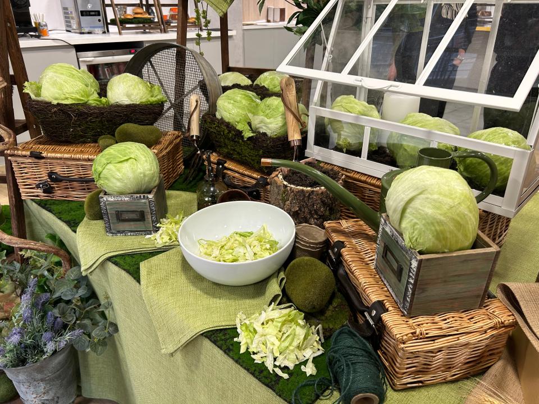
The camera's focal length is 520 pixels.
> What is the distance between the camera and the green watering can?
Around 935 mm.
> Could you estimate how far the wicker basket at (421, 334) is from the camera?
Around 759 mm.
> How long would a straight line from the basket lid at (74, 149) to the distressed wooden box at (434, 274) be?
Around 913 mm.
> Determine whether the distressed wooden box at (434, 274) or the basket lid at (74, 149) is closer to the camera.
The distressed wooden box.
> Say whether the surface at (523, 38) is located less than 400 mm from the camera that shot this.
Nope.
